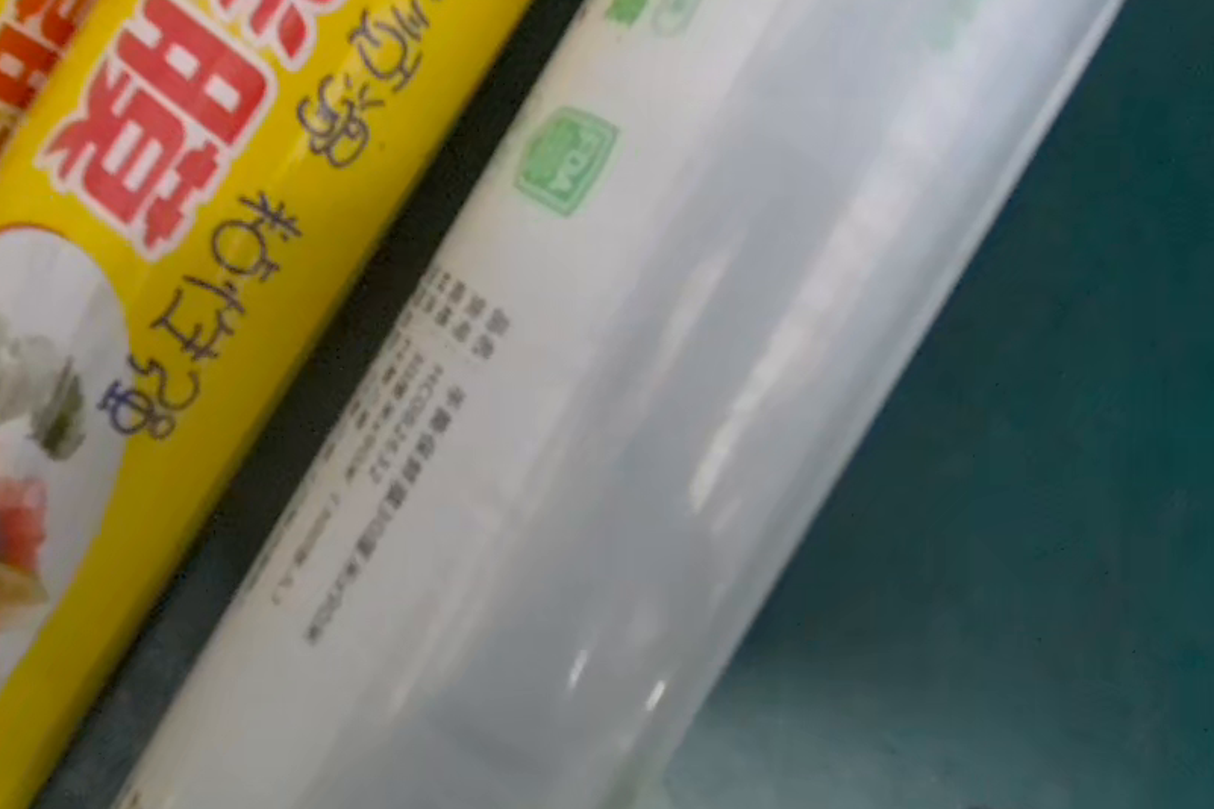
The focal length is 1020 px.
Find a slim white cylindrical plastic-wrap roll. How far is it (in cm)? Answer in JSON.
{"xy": [797, 97], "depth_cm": 9.2}
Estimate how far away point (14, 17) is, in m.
0.110
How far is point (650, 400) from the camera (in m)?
0.095
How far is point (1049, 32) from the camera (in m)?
0.093
